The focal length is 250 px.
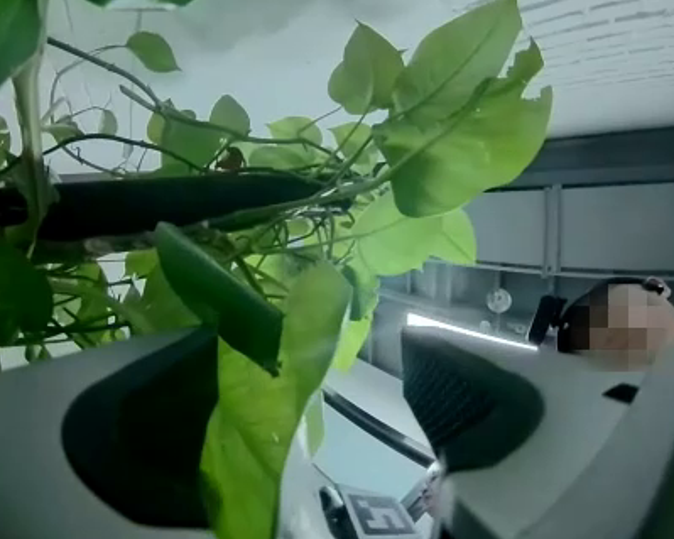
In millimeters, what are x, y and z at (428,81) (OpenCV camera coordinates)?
(112, -209, 235)

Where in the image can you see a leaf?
(259, 450)

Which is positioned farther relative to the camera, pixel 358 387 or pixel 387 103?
pixel 358 387

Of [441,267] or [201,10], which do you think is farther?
[441,267]

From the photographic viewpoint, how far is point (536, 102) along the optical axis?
0.15m

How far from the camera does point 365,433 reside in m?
2.74

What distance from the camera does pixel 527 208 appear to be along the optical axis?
160.9cm

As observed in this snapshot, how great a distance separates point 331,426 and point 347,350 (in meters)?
2.98

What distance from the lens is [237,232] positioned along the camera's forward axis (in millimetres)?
316

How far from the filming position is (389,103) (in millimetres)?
312

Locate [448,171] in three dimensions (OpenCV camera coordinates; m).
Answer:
(0.097, -0.079, 0.197)

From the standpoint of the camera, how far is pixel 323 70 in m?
0.50

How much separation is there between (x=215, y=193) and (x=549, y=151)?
237.5cm

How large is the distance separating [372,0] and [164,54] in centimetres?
36.4

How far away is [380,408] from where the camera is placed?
2968 millimetres

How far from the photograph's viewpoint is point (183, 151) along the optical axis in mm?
309

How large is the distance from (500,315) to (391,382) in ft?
5.69

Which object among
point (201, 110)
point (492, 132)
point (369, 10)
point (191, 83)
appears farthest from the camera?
point (201, 110)
